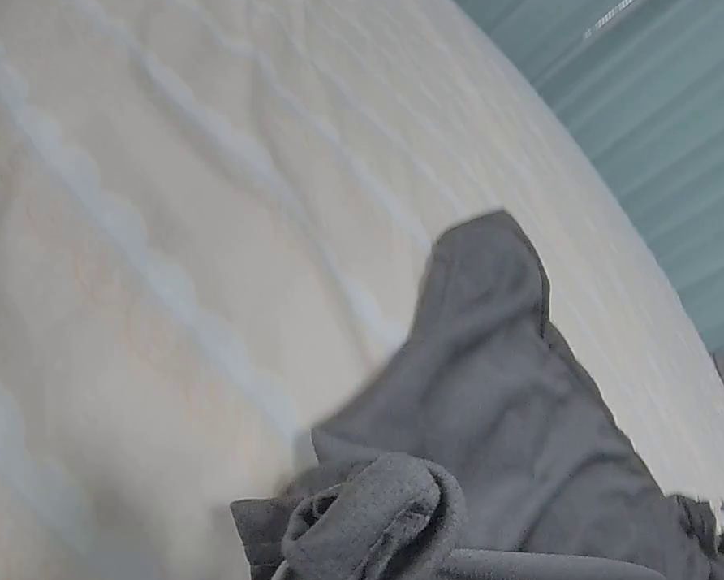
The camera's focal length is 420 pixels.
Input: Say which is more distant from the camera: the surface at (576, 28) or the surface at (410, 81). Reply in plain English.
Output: As for the surface at (576, 28) and the surface at (410, 81), the farther away is the surface at (576, 28).
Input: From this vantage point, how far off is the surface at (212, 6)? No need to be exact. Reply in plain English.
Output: In camera coordinates, the surface at (212, 6) has a depth of 10 inches.
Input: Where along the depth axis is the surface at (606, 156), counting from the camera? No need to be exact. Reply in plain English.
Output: From the lens, the surface at (606, 156) is about 53 inches away.
